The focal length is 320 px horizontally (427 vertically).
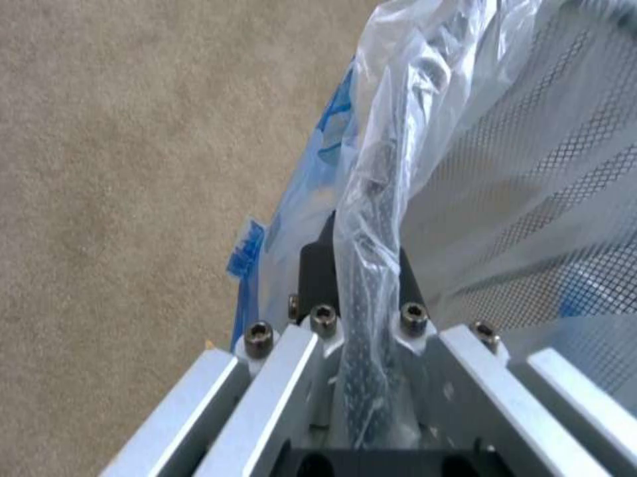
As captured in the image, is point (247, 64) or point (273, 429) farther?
point (247, 64)

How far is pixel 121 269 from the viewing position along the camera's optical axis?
427 mm

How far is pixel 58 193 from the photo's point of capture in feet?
1.348

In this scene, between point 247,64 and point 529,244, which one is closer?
point 529,244

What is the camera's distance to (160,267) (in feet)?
1.497

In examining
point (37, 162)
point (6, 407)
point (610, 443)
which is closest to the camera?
point (610, 443)

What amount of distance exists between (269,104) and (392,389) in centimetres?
64.7

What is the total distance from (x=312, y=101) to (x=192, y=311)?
48.0 cm

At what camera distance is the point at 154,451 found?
0.200 ft

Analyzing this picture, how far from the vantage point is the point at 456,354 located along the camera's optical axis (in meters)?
0.078

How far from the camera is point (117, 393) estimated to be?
0.380m

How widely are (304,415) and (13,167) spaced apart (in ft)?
1.620

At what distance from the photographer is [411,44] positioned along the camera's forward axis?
5.00 inches

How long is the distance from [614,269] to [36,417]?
50.5 cm

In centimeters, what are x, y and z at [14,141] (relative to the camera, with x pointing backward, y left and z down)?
(-39.9, 38.2, -9.4)

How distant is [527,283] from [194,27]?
25.54 inches

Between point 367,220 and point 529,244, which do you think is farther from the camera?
point 529,244

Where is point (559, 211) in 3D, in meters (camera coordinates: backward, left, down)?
(-0.207, -0.153, -0.015)

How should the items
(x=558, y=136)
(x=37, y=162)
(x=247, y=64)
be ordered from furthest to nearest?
(x=247, y=64) > (x=37, y=162) > (x=558, y=136)

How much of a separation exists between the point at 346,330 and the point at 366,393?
15mm

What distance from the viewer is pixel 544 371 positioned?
0.075 metres

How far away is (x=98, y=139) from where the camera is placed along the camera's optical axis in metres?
0.456

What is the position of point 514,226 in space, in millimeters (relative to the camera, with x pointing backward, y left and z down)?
(-222, -134, -8)
